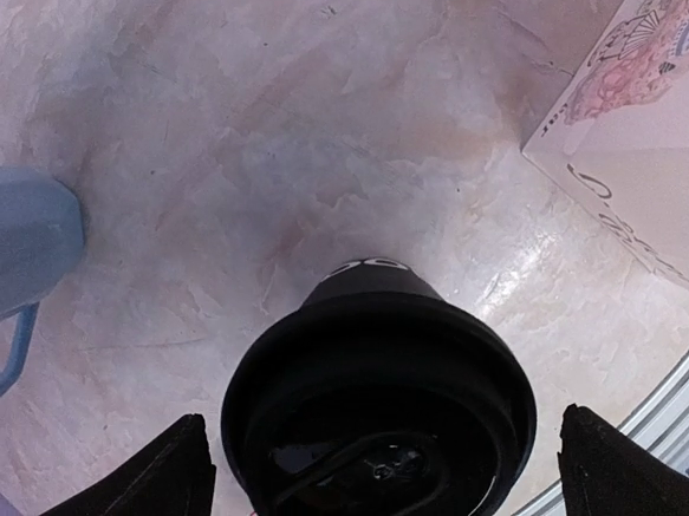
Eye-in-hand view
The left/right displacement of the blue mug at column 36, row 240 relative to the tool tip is 16.7 cm left.
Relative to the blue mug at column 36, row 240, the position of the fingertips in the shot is lower.
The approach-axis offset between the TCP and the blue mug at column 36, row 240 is 7.5 cm.
